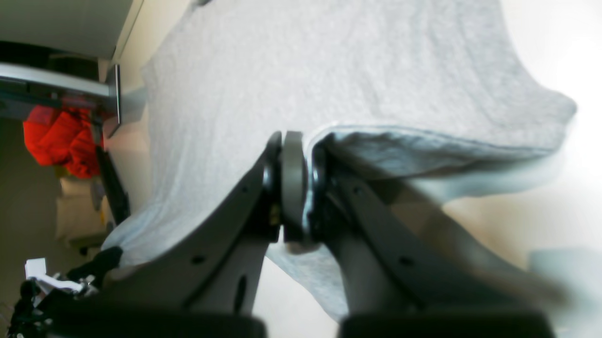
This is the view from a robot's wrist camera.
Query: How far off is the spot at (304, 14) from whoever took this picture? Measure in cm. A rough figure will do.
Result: approximately 26 centimeters
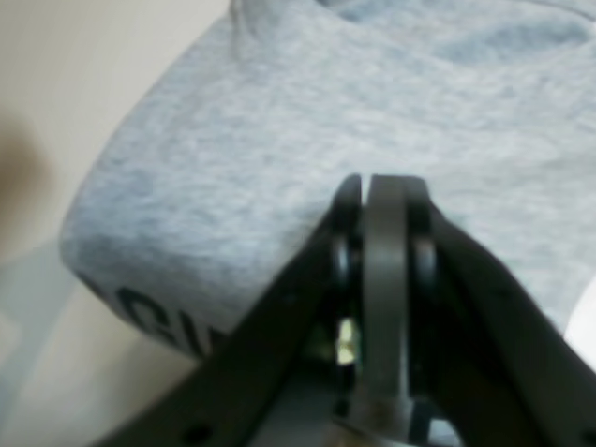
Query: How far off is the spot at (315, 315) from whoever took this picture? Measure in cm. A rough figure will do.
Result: approximately 8 centimeters
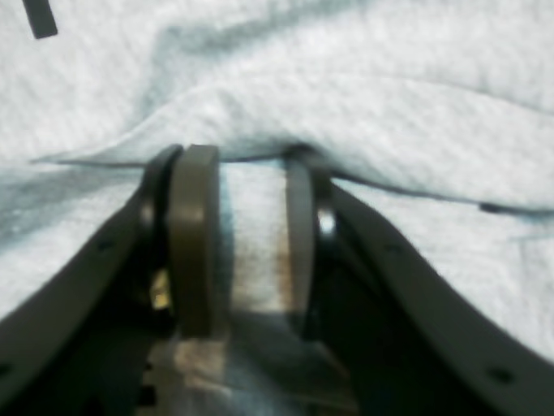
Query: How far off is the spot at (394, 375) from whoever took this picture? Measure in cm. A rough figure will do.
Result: approximately 7 centimeters
